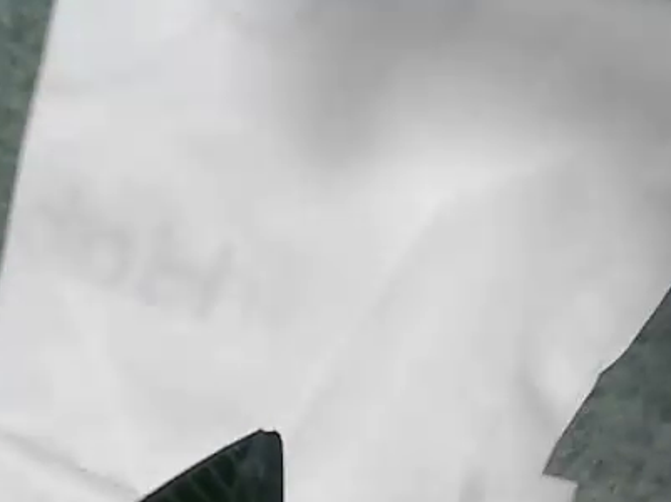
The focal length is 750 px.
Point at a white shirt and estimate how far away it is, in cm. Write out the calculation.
Location: (355, 216)
Opposite edges: (36, 87), (596, 377)
Apparent span = √((596 − 36)² + (377 − 87)²) = 631 px
Physical span ≈ 15.4 cm
Distance from the camera = focal length × physical span / apparent span = 750 × 15.4 / 631 = 18.3 cm
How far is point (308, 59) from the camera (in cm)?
17.3
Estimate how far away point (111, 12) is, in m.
0.175
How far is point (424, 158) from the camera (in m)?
0.176
